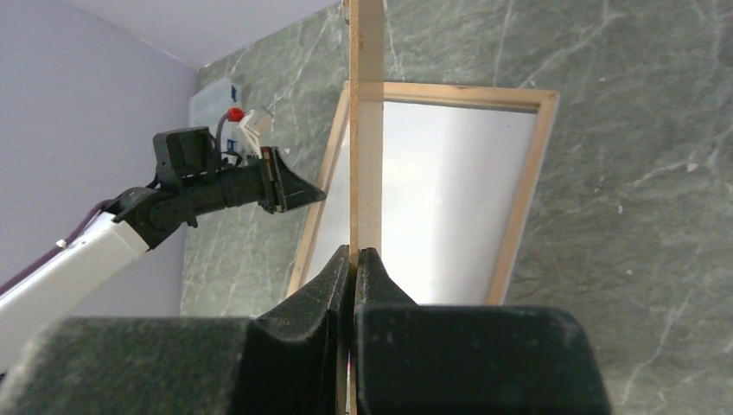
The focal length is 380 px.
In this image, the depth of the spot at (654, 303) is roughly 37.9 cm.
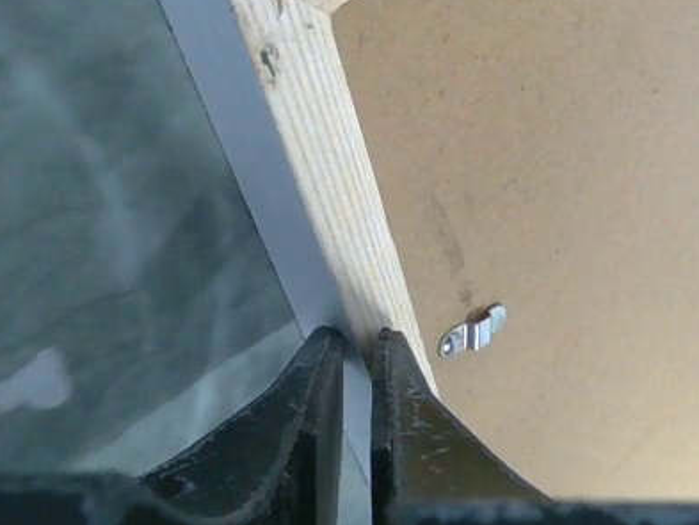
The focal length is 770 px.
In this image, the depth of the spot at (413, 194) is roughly 15.6 cm.
